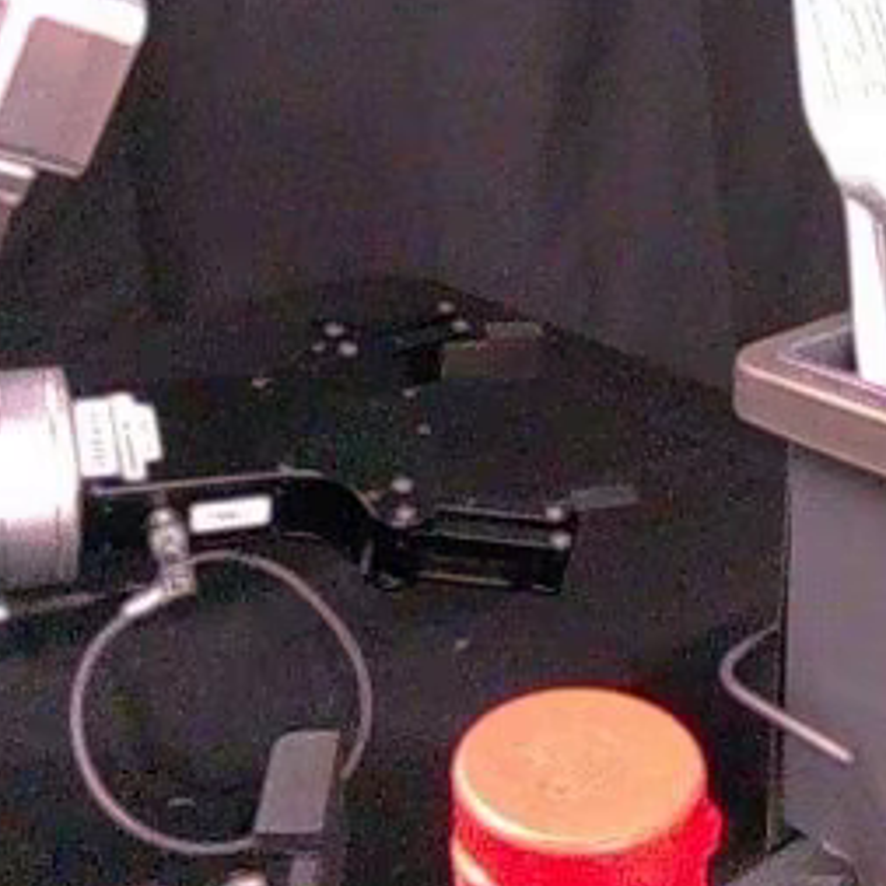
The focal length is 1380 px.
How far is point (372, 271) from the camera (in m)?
0.89
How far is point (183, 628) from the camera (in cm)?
49.8
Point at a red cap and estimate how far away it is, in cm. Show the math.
Pixel: (586, 852)
Edges: (450, 857), (716, 857)
Apparent size = 716 - 450 = 266 px
Actual size ≈ 3.0 cm
Depth = focal length · actual size / apparent size = 1380 · 3.0 / 266 = 15.6 cm
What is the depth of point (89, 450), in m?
0.35
